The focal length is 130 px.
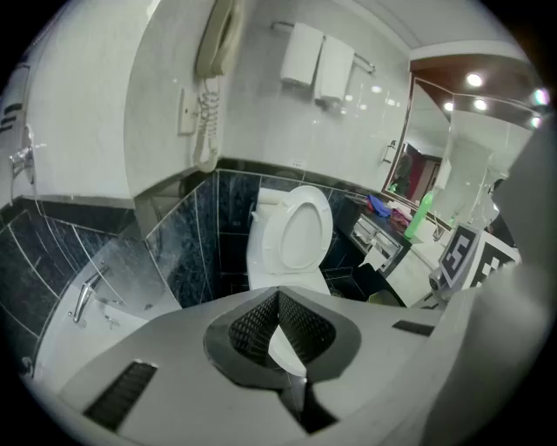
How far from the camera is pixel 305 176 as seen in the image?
0.72 meters

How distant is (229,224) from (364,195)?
97.5 cm

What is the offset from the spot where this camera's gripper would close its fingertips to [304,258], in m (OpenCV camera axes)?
(0.129, 0.134, 0.561)

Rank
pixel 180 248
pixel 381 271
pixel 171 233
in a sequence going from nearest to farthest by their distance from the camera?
1. pixel 171 233
2. pixel 180 248
3. pixel 381 271

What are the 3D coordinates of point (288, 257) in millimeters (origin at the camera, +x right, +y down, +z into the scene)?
(53, 180, 664)

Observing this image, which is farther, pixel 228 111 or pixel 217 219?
pixel 217 219

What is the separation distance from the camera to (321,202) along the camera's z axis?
57.6 centimetres

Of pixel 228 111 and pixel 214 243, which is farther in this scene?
pixel 214 243

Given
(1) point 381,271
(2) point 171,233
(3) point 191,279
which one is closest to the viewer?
(2) point 171,233

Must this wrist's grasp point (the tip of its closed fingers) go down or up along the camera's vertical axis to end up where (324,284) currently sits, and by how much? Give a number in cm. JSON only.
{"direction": "down", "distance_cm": 29.4}

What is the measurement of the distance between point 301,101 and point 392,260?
88.4cm

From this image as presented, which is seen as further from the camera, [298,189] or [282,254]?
[282,254]

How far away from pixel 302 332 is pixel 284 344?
545 mm

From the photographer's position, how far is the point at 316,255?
2.135 feet

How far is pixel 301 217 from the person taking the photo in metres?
0.60

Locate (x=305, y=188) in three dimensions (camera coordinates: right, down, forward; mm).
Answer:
(117, -143, 539)

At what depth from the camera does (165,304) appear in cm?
22.8

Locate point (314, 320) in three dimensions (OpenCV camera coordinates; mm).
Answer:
(21, 57, 65)

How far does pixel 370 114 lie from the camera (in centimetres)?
56.7

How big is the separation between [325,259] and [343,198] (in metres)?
0.60

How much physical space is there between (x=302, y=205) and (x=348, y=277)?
116.7 cm

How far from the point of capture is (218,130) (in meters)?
0.45

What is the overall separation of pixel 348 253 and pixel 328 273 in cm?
29.2

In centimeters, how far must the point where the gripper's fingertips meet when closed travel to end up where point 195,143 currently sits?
32.4

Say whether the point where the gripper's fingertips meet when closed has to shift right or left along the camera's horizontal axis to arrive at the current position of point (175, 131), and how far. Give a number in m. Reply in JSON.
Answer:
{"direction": "left", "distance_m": 0.190}

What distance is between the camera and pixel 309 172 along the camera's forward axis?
70.8 centimetres

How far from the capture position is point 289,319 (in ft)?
0.28
